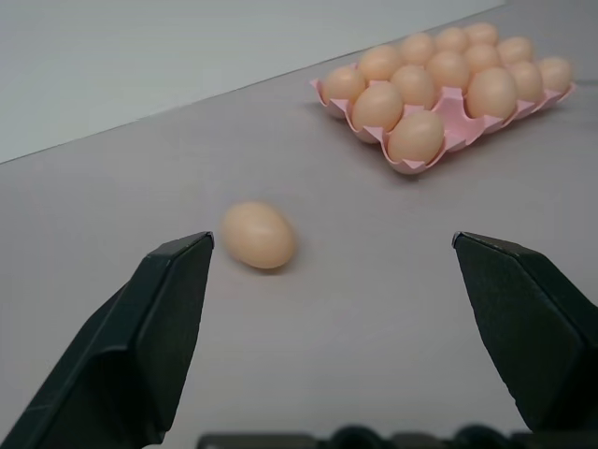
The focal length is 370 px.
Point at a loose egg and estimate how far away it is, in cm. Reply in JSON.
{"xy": [260, 234], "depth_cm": 21.2}
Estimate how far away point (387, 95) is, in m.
0.286
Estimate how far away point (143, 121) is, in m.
0.317
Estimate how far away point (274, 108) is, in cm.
33.5
